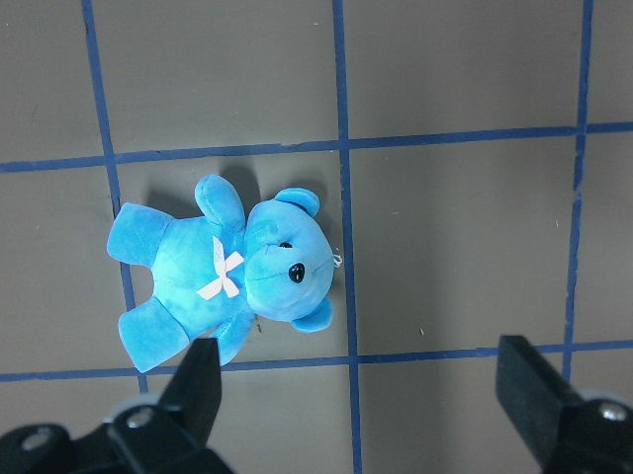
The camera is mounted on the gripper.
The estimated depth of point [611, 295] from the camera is 49 cm.
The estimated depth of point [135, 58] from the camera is 45 cm.
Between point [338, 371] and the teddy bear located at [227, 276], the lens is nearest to the teddy bear located at [227, 276].
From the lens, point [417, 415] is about 51 cm away.
